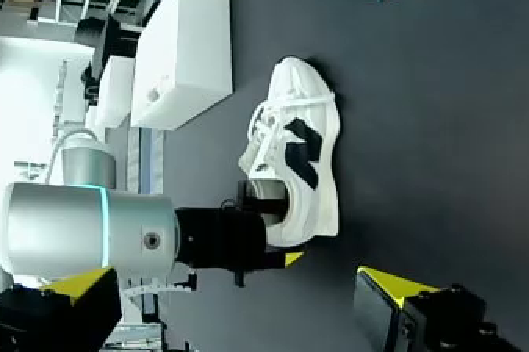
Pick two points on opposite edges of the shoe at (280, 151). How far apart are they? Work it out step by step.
True size ≈ 12.3 cm
Edges: (246, 150), (332, 153)
Size in the image = √((332 - 246)² + (153 - 150)²) = 86 px
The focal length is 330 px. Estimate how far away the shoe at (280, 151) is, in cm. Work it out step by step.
Depth = focal length × true size / size in the image = 330 × 12.3 / 86 = 47.2 cm
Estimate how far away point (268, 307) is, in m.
0.569
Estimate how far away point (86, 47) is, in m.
4.528
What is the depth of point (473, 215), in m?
0.281
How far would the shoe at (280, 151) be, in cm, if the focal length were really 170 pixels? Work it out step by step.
Depth = focal length × true size / size in the image = 170 × 12.3 / 86 = 24.3 cm
